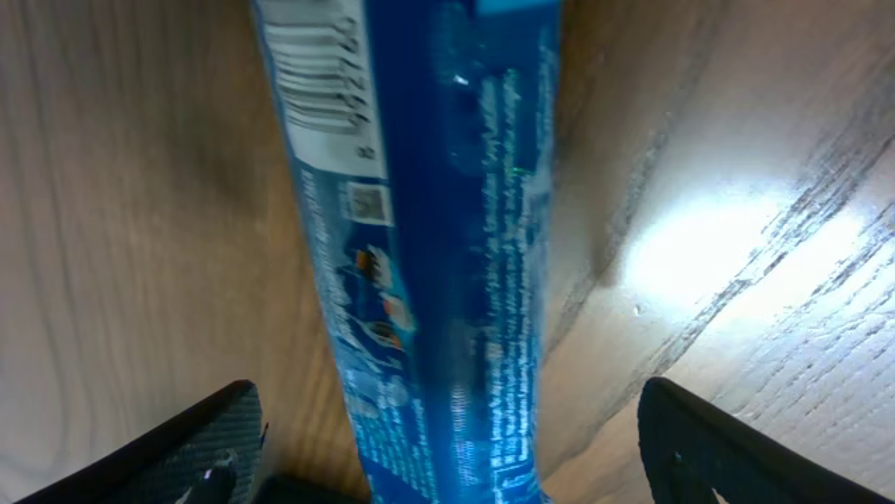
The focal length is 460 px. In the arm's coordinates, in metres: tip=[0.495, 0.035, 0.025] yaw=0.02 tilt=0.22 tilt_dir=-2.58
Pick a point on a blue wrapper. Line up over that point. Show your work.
Blue wrapper: at (414, 79)
Going straight down, the gripper lands at: (442, 416)
Error right in the picture ≈ -0.002 m
Error up in the picture ≈ 0.069 m
Picture right, in the arm's axes = (cos(yaw), sin(yaw)) = (cos(0.02), sin(0.02)) = (1.000, 0.020)
Picture up, in the arm's axes = (-sin(yaw), cos(yaw)) = (-0.020, 1.000)
Move = error right × picture right + error up × picture up = -0.002 × (1.000, 0.020) + 0.069 × (-0.020, 1.000) = (-0.003, 0.069) m
New position = tip + move = (0.495, 0.035) + (-0.003, 0.069) = (0.492, 0.104) m
Distance to move = √((-0.003)² + 0.069²) = 0.069 m
Already lined up (within 0.02 m)? 0.069 ≥ 0.02, so no
